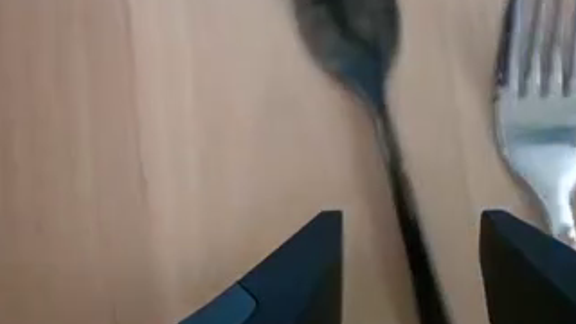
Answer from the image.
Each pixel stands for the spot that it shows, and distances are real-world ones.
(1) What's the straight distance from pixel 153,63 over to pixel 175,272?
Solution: About 1.8 inches
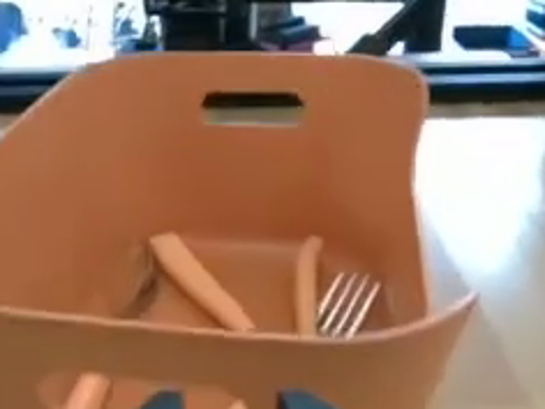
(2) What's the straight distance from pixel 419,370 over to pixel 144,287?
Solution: About 9.4 inches
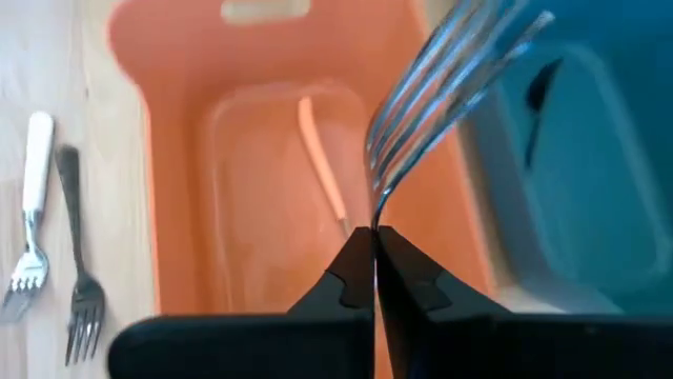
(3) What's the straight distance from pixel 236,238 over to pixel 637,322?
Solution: About 10.5 inches
